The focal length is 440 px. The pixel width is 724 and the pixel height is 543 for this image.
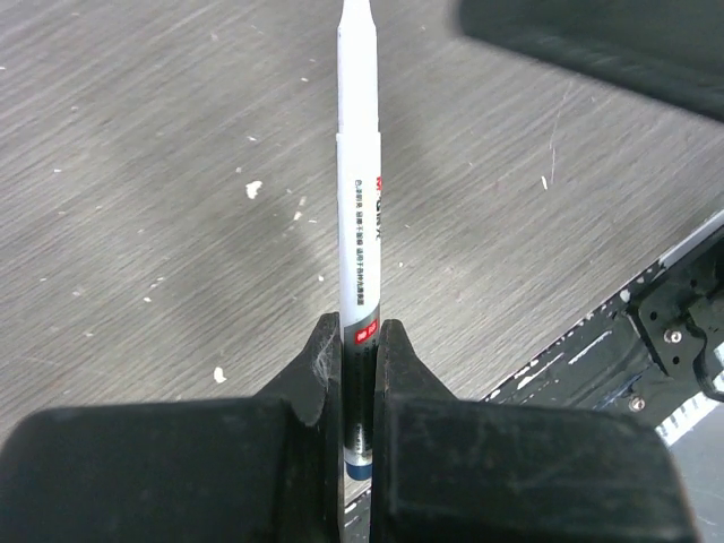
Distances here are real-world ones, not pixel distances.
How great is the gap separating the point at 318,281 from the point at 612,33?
0.683 ft

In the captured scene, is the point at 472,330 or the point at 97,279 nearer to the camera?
the point at 97,279

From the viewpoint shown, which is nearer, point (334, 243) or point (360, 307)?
point (360, 307)

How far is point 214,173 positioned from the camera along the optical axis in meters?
0.240

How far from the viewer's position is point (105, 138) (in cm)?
22.6

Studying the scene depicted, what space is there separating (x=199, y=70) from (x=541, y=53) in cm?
21.3

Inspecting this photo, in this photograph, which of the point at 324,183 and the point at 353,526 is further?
the point at 353,526

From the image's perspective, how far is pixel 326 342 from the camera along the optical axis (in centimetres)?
11.1

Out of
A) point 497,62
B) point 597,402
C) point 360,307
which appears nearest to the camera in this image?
point 360,307

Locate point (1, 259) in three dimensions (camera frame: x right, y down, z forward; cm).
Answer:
(-18.1, -0.7, 22.0)

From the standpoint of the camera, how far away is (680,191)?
315 millimetres

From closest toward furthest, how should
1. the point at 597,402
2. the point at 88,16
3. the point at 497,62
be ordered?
1. the point at 88,16
2. the point at 497,62
3. the point at 597,402

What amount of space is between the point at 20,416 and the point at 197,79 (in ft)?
0.655

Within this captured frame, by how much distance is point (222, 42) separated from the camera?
23.5cm

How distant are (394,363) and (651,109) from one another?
1.015 feet

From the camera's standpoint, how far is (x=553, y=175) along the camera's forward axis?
0.289 m

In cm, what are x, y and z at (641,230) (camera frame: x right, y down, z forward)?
(19.7, -3.0, 31.0)

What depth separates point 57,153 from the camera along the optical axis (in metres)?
0.222

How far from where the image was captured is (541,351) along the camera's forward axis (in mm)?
299

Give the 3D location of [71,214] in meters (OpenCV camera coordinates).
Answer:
(-0.149, -0.030, 0.226)

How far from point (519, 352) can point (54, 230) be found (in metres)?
0.282

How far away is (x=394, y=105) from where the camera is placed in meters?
0.260
